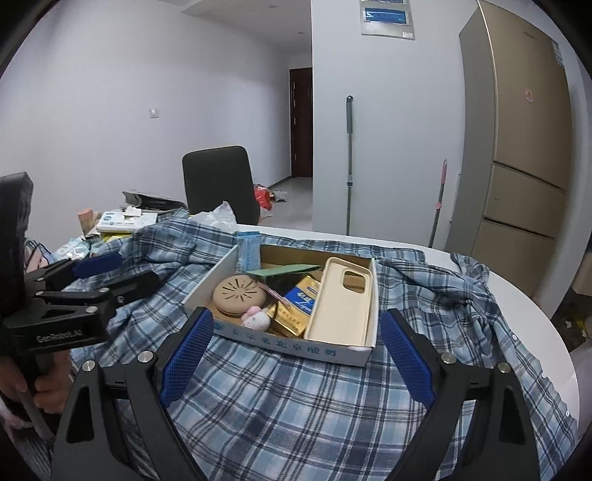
Q: Which lies at the greater depth: the point at column 233, row 118 or the point at column 272, row 184? Reply in plain English.
A: Depth comparison of the point at column 233, row 118 and the point at column 272, row 184: the farther is the point at column 272, row 184.
Q: When you look at this photo, can you tell me which of the two, the point at column 285, row 436 or the point at column 182, row 101, is positioned farther away from the camera that took it? Reply in plain English.
A: Comparing the point at column 182, row 101 and the point at column 285, row 436, the more distant object is the point at column 182, row 101.
Q: Figure out the depth difference between the point at column 247, row 124 and the closer point at column 326, row 175
Give it in m. Reply in plain English.
A: The depth of the point at column 247, row 124 minus the depth of the point at column 326, row 175 comes out to 1.24 metres.
Q: What distance separates the point at column 229, row 93 from the camera in m? Reply in plain English.
A: From the viewpoint of this photo, the point at column 229, row 93 is 2.14 metres away.
Q: How far do you reckon the point at column 229, row 93 is from the point at column 285, row 436 in m? Reply in plain English.
A: A straight line from the point at column 229, row 93 to the point at column 285, row 436 would be 2.89 metres long.
